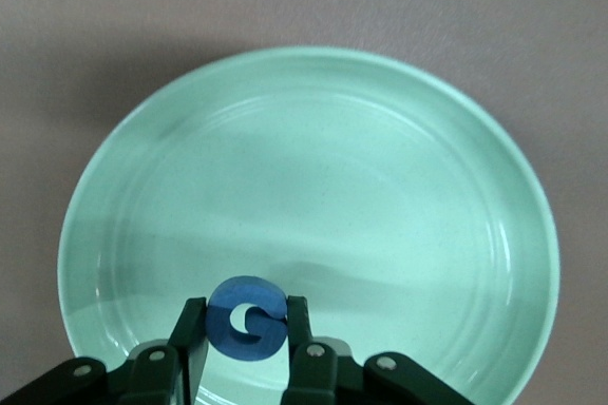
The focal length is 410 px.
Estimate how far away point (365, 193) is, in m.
0.173
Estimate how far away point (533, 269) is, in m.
0.159
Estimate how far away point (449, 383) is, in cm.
18.3
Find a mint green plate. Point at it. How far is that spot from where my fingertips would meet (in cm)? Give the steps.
Where the fingertips would meet: pixel (245, 320), depth ≈ 16.4 cm
Mint green plate: pixel (331, 174), depth ≈ 17.2 cm
Ahead = object depth − fingertip depth = 17.2 − 16.4 = 0.8 cm
Right of the fingertips ≈ 3.6 cm
Down from the fingertips ≈ -5.8 cm
Total distance = √(ahead² + right² + down²) = √(0.8² + 3.6² + (-5.8)²) = 6.9 cm
